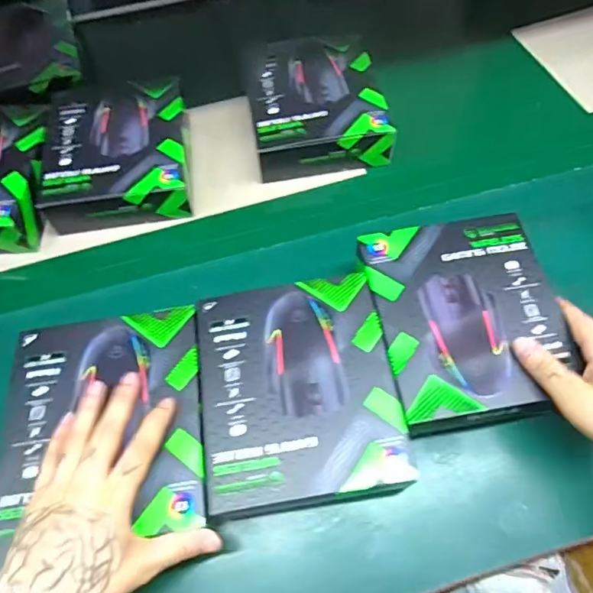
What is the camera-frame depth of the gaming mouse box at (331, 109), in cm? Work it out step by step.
Opposite edges: (252, 119), (386, 99)
Real span across the line of sight ≈ 16.6 cm
Apparent span = sqrt((386 - 252)^2 + (119 - 99)^2) = 135 px
Focal length ≈ 480 px
Distance from the camera = focal length * real span / apparent span = 480 * 16.6 / 135 = 59.0 cm
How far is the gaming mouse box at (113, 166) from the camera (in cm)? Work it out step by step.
Opposite edges: (112, 84), (112, 227)
Real span across the line of sight ≈ 17.1 cm
Apparent span = 227 - 84 = 143 px
Distance from the camera = focal length * real span / apparent span = 480 * 17.1 / 143 = 57.4 cm
